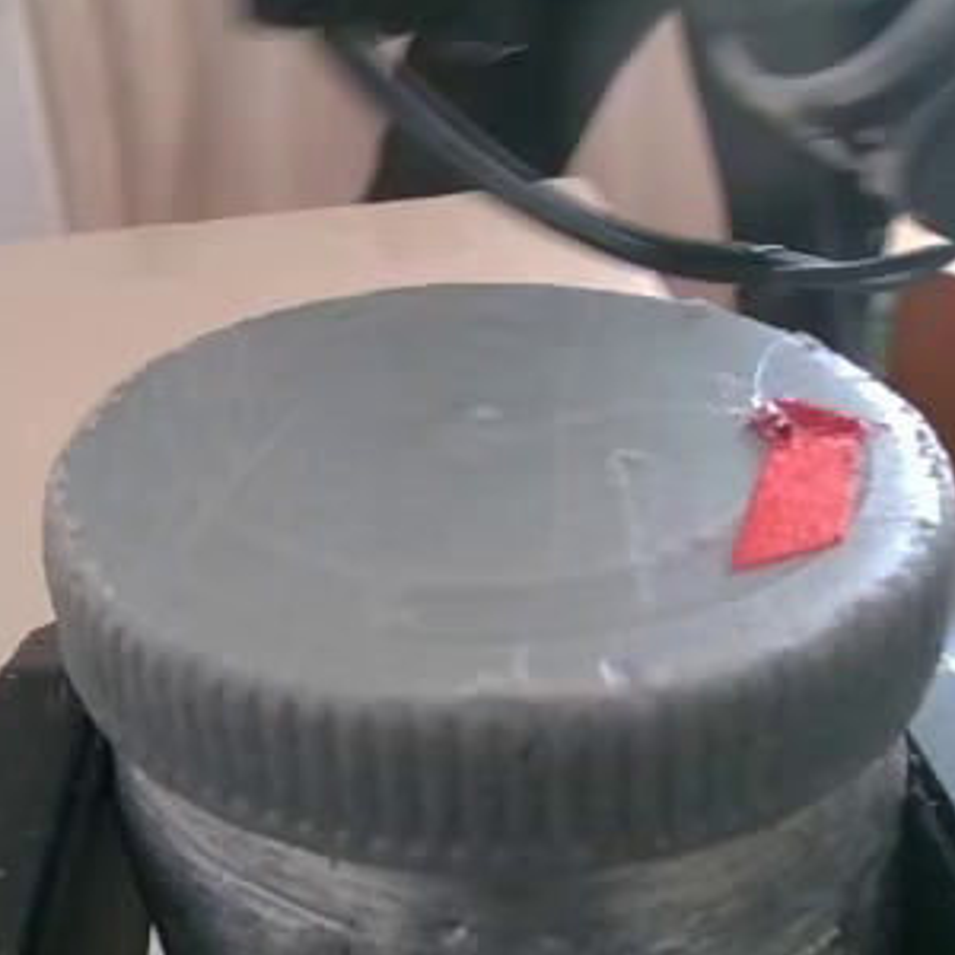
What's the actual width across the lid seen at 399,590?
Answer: about 4.4 centimeters
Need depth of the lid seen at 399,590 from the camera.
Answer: about 6.0 centimeters
